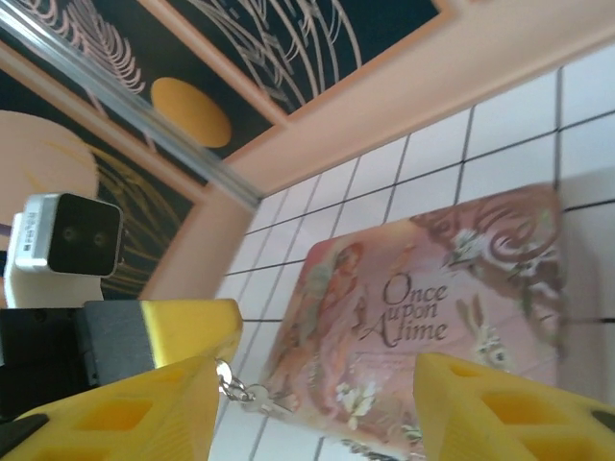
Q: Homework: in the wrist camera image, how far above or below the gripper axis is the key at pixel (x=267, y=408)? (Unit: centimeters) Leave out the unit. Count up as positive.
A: -19.9
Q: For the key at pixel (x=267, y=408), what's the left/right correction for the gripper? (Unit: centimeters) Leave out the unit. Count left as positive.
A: 3.6
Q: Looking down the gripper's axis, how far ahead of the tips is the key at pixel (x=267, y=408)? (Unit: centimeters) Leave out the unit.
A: 15.0
